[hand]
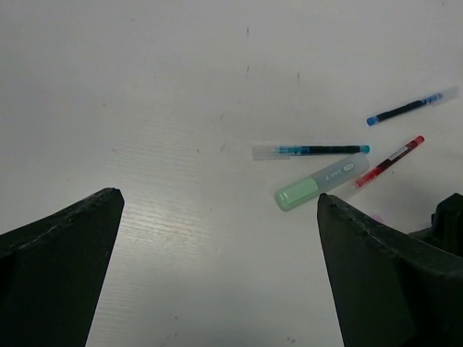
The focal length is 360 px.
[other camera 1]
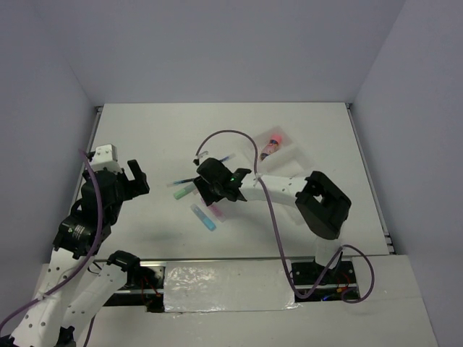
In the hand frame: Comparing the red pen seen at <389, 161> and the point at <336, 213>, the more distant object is the red pen seen at <389, 161>.
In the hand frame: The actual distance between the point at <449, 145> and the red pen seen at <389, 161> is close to 91 millimeters.
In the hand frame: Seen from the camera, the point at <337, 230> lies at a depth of 121 millimeters.
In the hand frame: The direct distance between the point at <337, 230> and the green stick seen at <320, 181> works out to 288 millimeters.
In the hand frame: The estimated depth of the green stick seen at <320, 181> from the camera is 402 millimeters.
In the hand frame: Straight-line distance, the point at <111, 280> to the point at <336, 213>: 295 millimeters.
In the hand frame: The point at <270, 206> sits 399 millimeters from the camera.
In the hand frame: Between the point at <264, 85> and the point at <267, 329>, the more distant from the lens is the point at <264, 85>.
